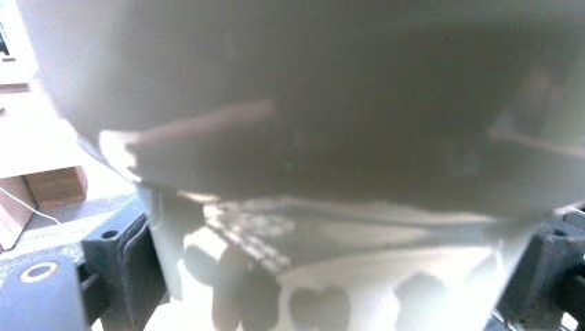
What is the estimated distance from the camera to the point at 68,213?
154.9 centimetres

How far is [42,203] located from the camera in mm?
1539

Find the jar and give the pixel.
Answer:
(331, 171)

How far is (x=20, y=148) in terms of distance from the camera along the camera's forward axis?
1.171 m

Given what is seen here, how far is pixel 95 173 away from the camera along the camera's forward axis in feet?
6.353

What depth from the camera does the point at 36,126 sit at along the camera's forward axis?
45.47 inches

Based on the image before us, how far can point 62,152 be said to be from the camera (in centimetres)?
123.4

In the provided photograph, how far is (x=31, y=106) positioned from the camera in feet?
3.681
